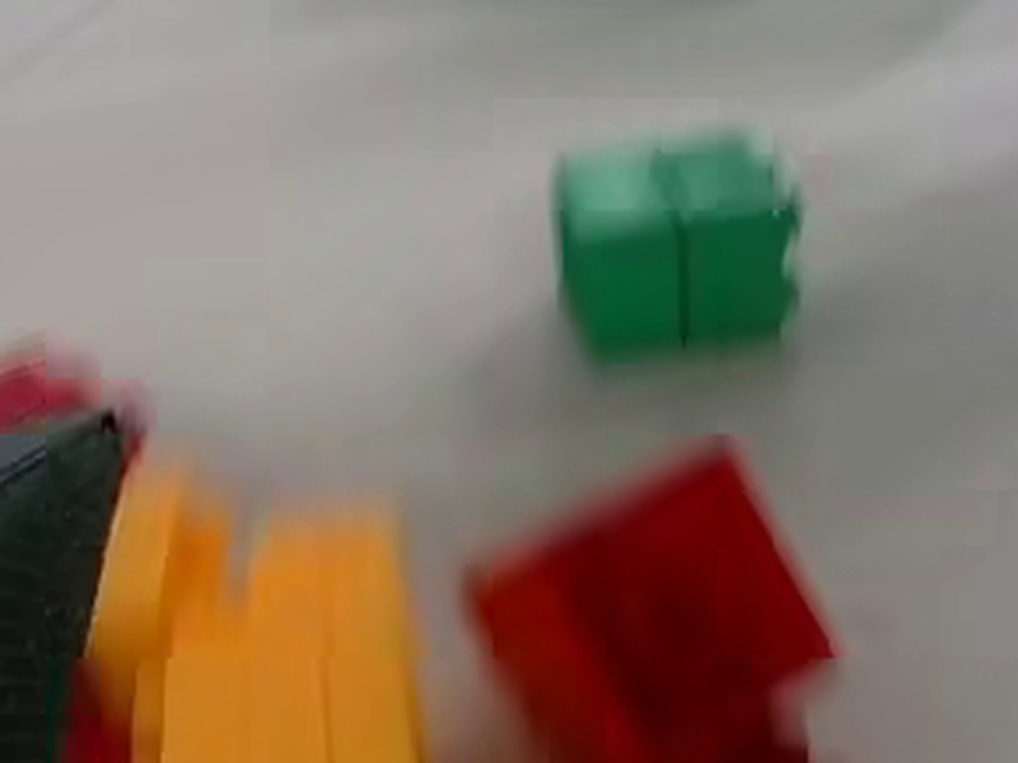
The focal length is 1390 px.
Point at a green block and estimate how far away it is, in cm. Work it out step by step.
Position in the image: (676, 236)
Edges: (562, 258), (795, 231)
Apparent size = sqrt((795 - 562)^2 + (258 - 231)^2) = 235 px
True size: about 4.5 cm
Depth = focal length * true size / apparent size = 1390 * 4.5 / 235 = 26.6 cm
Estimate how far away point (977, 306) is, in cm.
28.2
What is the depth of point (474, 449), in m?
0.256
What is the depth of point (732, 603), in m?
0.174
